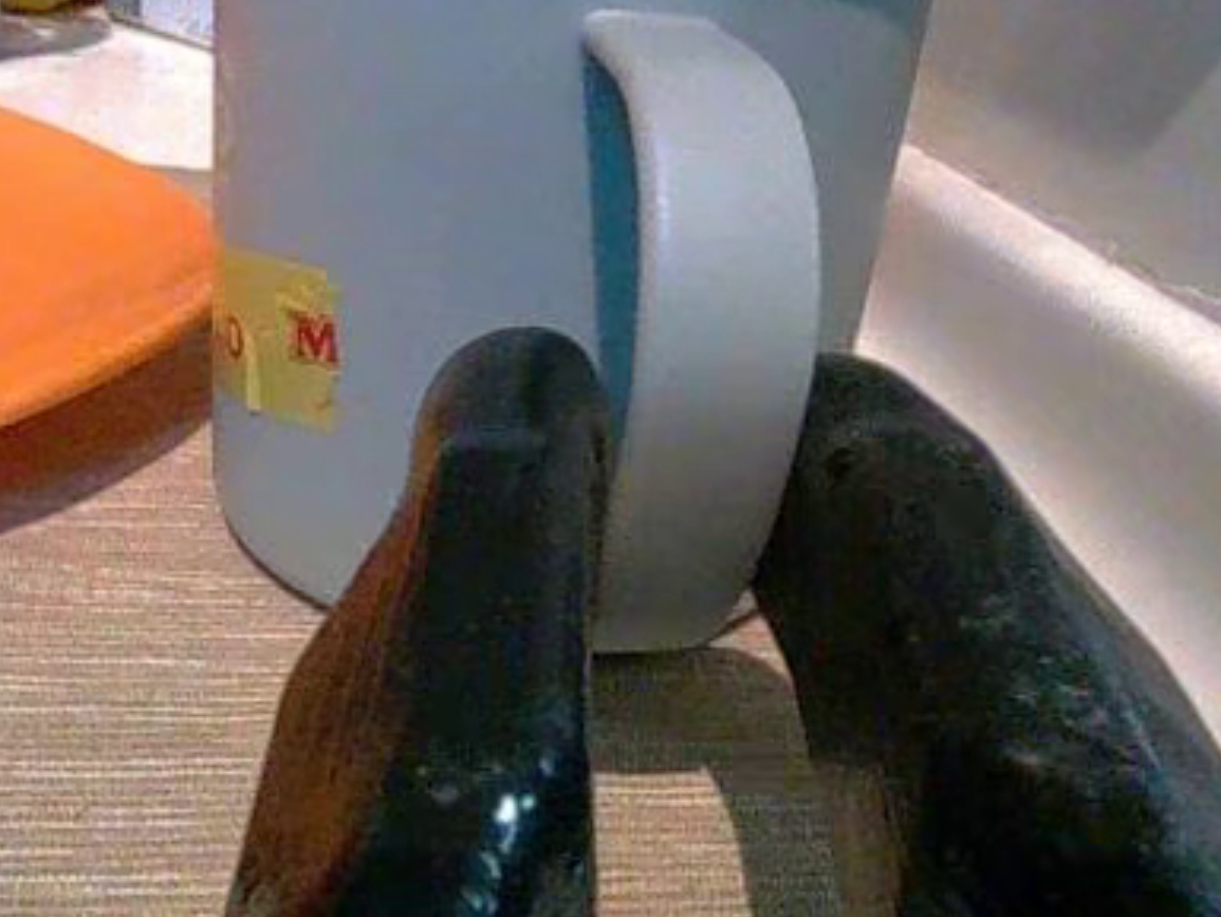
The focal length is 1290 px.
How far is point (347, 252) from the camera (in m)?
0.12
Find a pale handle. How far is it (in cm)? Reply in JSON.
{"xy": [718, 138], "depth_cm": 9.3}
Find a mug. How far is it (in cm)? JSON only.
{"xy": [585, 96], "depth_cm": 10.6}
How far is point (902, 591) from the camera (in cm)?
7.0
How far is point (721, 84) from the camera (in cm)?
9.7
